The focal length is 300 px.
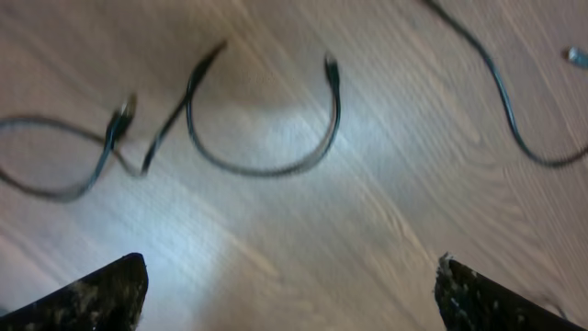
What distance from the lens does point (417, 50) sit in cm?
30.1

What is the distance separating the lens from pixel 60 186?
0.30m

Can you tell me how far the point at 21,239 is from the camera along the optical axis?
318 millimetres

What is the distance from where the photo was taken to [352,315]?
398 mm

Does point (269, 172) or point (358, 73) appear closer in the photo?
point (358, 73)

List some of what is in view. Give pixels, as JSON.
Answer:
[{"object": "short cable", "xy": [267, 172]}]

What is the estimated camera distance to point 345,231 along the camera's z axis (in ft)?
1.17

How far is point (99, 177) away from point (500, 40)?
1.441 ft

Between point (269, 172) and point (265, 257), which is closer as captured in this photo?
point (269, 172)

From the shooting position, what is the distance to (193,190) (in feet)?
1.06

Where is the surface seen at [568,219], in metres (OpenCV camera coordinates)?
(0.357, 0.070, 0.385)

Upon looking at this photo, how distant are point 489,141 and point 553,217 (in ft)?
0.50

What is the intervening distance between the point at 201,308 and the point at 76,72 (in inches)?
11.57

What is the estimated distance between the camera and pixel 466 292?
7.9cm

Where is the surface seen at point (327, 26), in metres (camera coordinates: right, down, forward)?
(0.031, -0.134, 0.286)

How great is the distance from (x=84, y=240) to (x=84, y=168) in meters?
0.09

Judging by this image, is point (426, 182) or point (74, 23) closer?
point (74, 23)

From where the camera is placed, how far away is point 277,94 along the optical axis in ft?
0.98
